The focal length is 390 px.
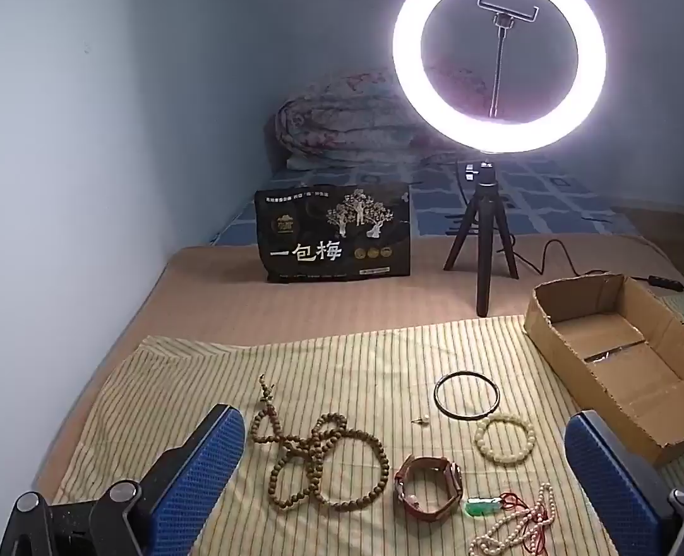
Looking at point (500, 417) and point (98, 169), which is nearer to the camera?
point (500, 417)

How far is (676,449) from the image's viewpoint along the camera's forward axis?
0.21 metres

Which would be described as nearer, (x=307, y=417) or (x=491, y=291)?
(x=307, y=417)

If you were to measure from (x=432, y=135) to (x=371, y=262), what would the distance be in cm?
77.3

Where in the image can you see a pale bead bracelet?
(504,438)

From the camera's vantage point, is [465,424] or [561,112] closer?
[465,424]

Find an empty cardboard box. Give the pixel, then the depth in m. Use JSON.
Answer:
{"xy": [633, 357], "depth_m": 0.368}

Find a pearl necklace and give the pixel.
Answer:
(516, 537)

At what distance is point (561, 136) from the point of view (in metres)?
0.39

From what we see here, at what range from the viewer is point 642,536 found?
0.05 m

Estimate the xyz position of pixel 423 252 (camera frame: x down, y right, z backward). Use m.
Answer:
(-0.045, 0.140, -0.663)

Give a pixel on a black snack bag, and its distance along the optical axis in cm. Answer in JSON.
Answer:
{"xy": [334, 234], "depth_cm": 58.0}

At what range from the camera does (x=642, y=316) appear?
0.39m

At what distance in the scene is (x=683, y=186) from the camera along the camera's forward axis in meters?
1.48

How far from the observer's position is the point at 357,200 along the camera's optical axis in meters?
0.56

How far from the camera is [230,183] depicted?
0.97m

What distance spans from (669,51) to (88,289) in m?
2.34

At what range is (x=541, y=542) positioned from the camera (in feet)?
0.74

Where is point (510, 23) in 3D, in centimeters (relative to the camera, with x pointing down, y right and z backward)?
(-29.5, 17.6, -34.2)

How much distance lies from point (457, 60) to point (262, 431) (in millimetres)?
1602

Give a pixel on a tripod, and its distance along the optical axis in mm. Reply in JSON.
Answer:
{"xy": [484, 217], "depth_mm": 484}

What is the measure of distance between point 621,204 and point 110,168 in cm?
212.8

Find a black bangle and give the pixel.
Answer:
[467, 395]
